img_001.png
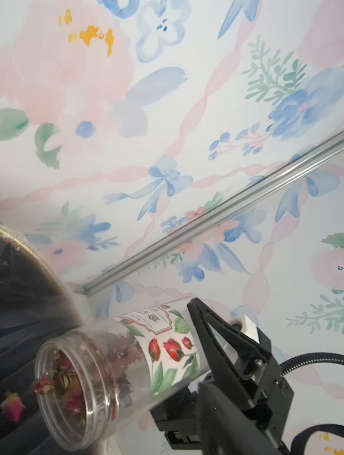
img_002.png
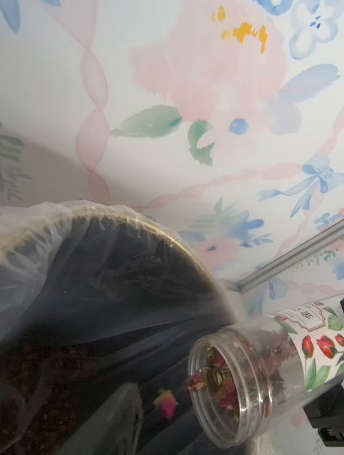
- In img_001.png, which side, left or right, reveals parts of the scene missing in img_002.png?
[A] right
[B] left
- A
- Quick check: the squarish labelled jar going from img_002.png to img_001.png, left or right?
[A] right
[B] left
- B
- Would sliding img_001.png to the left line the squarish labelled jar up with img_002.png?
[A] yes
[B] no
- B
